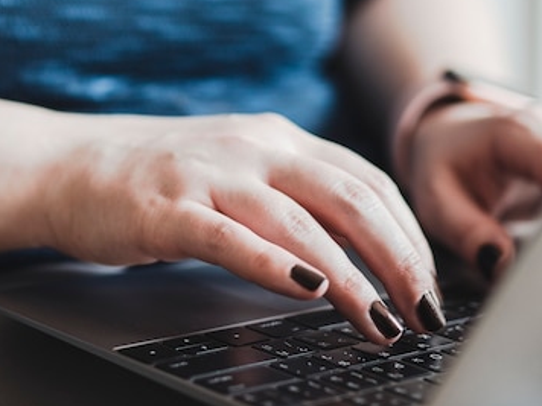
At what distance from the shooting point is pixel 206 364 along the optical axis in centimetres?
42

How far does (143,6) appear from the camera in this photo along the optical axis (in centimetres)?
74

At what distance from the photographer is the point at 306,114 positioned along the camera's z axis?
32.4 inches

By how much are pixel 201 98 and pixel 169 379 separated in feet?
1.30

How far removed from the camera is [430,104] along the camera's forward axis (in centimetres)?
76

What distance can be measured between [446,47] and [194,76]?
23cm

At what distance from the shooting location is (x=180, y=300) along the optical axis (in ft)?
1.74

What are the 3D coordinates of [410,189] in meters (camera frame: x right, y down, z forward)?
(0.10, -0.01, 0.76)

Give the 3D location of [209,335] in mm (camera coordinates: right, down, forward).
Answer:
(-26, 56, 466)

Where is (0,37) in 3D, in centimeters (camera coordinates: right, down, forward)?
(-17, -10, 68)

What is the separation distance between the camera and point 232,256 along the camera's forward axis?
46cm

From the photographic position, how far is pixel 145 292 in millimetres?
549

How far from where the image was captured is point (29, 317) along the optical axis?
1.68 feet

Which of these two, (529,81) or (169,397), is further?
(529,81)

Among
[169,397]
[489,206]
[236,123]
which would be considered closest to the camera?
[169,397]

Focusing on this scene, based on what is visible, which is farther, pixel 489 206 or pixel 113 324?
pixel 489 206

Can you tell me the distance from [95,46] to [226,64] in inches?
4.5

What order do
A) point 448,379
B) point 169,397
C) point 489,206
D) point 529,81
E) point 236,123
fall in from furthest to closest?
point 529,81, point 489,206, point 236,123, point 169,397, point 448,379

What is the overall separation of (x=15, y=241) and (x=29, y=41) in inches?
6.5

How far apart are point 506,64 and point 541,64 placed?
31.3 inches

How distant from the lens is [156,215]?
0.49m

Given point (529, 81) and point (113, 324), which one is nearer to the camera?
point (113, 324)

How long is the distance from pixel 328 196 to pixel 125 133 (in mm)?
124
